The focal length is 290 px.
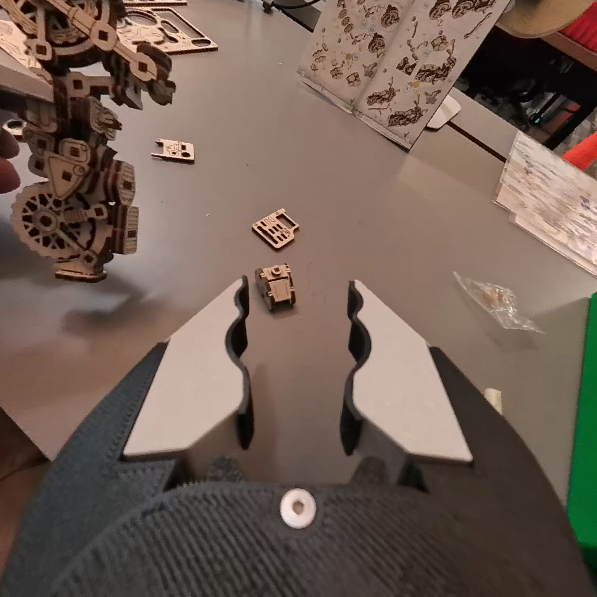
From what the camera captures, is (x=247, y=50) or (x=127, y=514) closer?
(x=127, y=514)

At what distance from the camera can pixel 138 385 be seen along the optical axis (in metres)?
0.077

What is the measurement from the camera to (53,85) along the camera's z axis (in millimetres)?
118

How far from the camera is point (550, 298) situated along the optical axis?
290 millimetres

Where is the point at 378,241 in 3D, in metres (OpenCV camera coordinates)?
(0.073, -0.050, 0.264)

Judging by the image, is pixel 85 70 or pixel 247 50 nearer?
pixel 85 70

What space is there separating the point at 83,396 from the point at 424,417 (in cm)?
15.3

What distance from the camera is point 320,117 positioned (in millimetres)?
354

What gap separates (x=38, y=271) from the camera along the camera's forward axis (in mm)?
166

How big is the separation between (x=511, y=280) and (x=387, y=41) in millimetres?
302

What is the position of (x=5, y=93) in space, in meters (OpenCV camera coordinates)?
(-0.130, -0.091, 0.134)

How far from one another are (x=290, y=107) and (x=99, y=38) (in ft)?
0.877

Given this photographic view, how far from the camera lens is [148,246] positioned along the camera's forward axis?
19.5 centimetres

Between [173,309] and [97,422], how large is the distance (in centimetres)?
11.4

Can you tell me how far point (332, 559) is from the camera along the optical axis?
0.141 ft

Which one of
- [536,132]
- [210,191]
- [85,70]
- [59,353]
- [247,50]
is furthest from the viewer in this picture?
[536,132]

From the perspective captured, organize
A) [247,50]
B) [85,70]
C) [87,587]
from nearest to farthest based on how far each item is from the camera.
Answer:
[87,587] → [85,70] → [247,50]

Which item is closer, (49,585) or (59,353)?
(49,585)

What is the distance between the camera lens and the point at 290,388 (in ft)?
0.558

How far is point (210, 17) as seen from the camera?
0.415 m

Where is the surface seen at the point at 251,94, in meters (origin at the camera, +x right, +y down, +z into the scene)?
(-0.052, -0.229, 0.336)

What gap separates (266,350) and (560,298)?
1.018 feet

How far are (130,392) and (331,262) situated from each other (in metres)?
0.181
